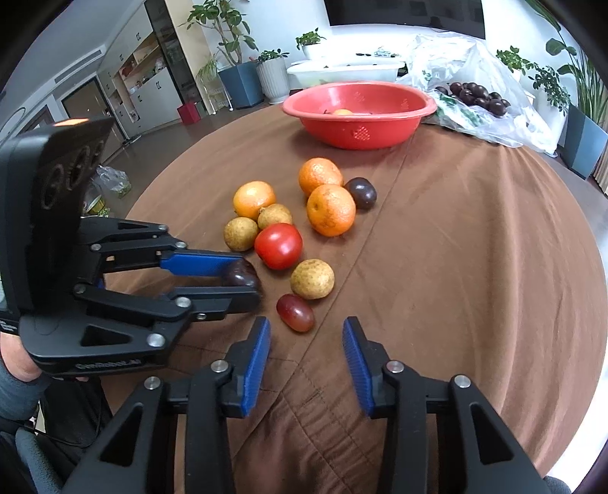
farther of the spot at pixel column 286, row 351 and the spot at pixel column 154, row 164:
The spot at pixel column 154, row 164
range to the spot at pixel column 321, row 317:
14.0 centimeters
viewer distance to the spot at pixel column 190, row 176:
30.2 centimeters
